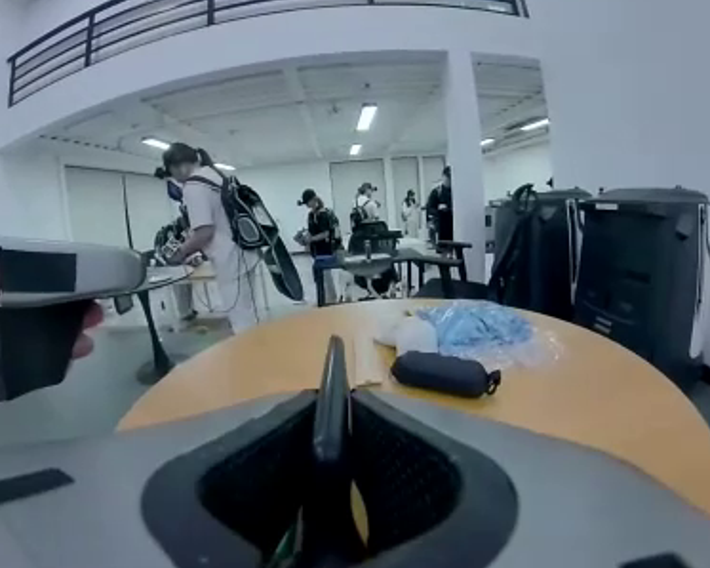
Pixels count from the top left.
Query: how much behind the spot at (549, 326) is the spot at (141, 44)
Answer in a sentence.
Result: The spot at (141, 44) is 3.5 feet farther back.
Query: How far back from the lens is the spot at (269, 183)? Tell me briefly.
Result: 14.6 feet from the camera.
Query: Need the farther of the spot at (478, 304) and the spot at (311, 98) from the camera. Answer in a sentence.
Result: The spot at (311, 98) is deeper.
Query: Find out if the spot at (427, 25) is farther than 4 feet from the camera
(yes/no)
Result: Yes.
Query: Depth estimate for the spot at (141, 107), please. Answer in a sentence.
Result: The camera is 7.5 feet from the spot at (141, 107).
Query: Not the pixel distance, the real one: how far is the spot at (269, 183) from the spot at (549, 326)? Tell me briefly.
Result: Best guess: 15.1 feet.
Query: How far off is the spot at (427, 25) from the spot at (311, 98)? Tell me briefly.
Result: Estimated: 5.2 feet.
